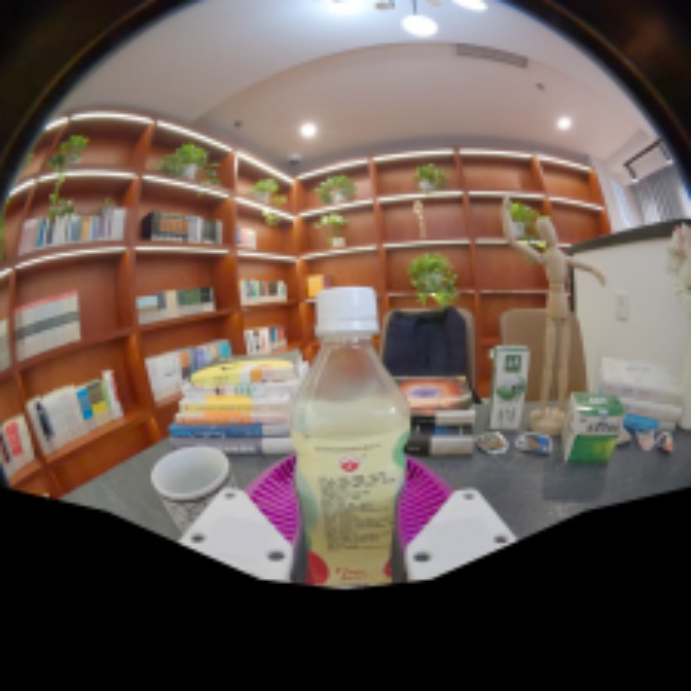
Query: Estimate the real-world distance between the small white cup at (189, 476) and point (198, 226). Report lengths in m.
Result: about 1.747 m
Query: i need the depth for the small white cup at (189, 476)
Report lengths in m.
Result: about 0.203 m
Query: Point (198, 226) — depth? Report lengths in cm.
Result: about 145.4 cm
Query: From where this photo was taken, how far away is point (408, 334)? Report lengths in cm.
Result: about 100.1 cm
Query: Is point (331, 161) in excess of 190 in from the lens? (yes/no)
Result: no
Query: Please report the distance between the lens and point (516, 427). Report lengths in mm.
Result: about 347 mm
